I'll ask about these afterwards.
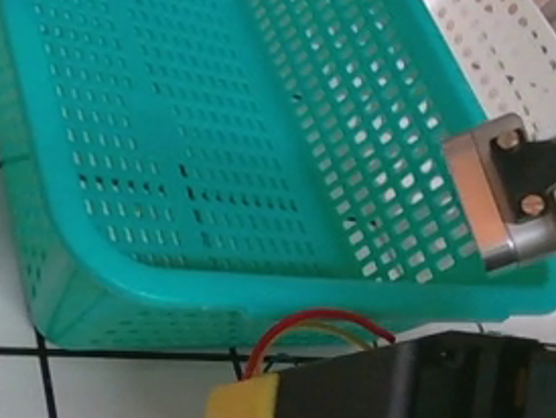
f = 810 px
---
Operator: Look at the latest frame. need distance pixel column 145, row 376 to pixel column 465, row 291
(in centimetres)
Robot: About 14.1 centimetres apart.
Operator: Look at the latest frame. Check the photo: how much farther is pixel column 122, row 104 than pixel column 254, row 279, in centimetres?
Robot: Estimated 17.7 centimetres.
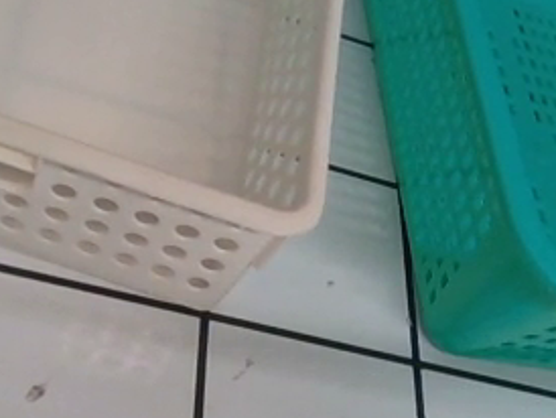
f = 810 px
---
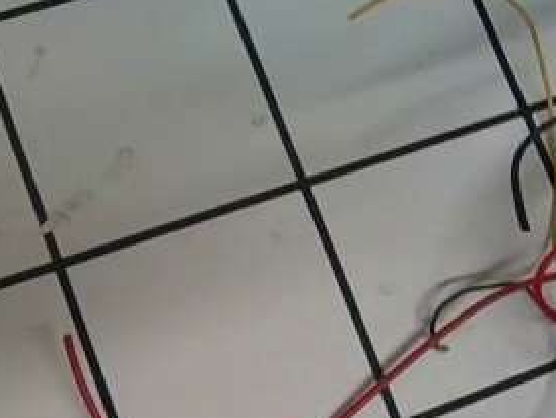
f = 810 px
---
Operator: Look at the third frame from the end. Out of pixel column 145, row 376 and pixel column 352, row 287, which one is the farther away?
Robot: Looks like pixel column 145, row 376.
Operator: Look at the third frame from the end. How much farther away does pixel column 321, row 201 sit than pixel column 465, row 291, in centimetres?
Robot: About 15.3 centimetres.
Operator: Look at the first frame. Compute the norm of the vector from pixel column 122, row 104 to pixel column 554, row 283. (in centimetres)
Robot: Straight line: 24.0 centimetres.
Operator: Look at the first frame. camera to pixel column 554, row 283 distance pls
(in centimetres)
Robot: Approximately 38.1 centimetres.
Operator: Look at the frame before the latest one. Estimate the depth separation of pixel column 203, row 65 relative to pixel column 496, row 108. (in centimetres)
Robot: Just about 10.9 centimetres.
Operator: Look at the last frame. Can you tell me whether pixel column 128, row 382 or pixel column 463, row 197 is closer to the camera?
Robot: Pixel column 128, row 382 is nearer the lens.
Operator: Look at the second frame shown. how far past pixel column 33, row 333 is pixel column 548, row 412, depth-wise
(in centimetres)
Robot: Roughly 8.3 centimetres.
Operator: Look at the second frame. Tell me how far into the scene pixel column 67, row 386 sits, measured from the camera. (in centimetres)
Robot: Roughly 28.5 centimetres from the viewpoint.
